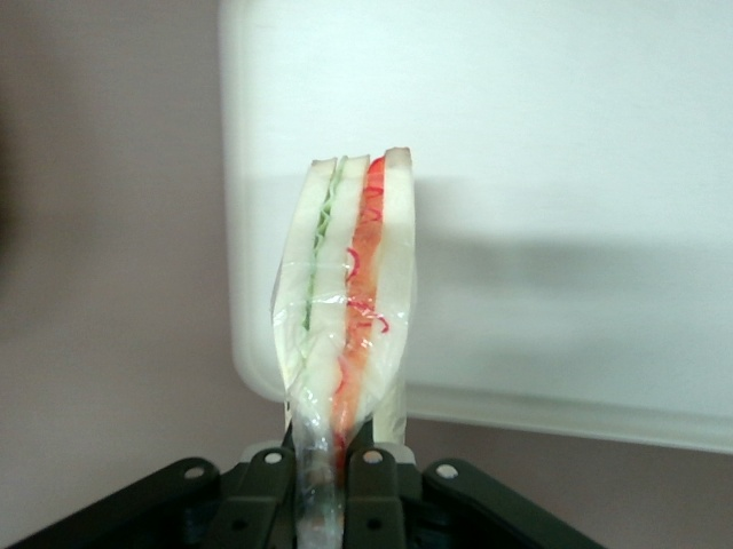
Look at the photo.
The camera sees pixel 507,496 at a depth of 10 cm.
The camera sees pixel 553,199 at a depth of 25 cm.
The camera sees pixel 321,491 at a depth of 12 cm.
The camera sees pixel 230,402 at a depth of 32 cm.
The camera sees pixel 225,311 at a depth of 30 cm.
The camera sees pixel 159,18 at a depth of 26 cm.
